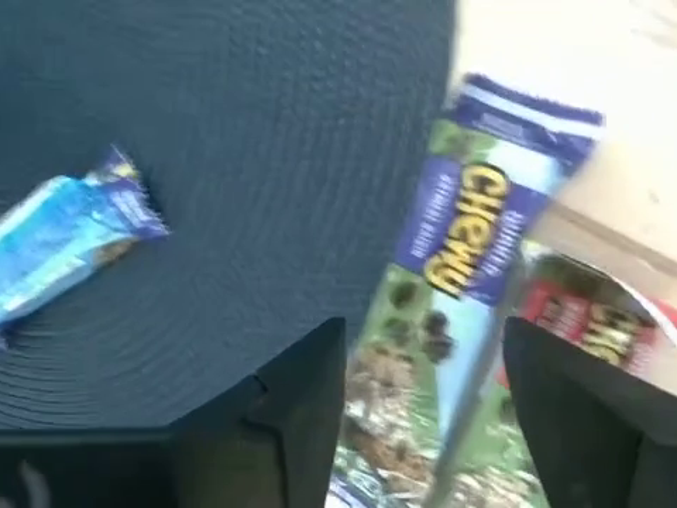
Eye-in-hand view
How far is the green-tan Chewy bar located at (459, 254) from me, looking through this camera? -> 0.117 metres
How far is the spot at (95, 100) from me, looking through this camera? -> 0.178 metres
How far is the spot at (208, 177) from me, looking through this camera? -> 0.161 metres
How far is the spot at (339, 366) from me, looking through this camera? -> 0.090 metres
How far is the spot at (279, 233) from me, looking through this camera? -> 0.152 metres
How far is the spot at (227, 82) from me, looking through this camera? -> 0.153 metres
